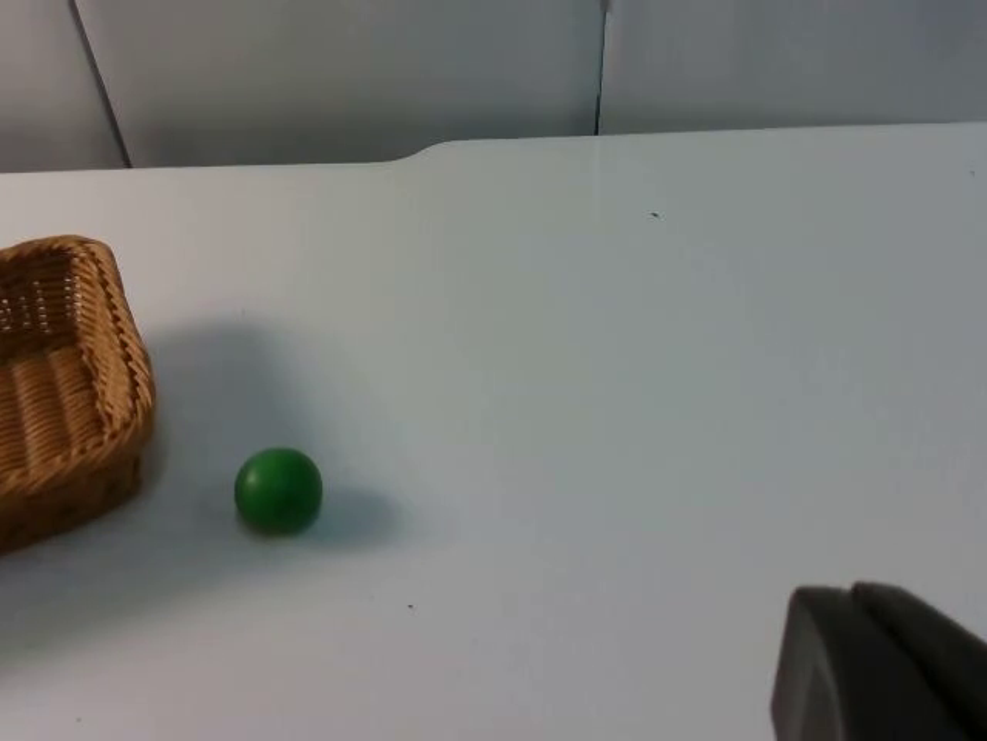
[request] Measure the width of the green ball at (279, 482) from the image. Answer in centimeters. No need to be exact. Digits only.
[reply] 4
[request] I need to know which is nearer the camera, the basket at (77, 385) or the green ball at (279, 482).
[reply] green ball
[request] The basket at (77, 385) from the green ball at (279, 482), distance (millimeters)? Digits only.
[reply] 166
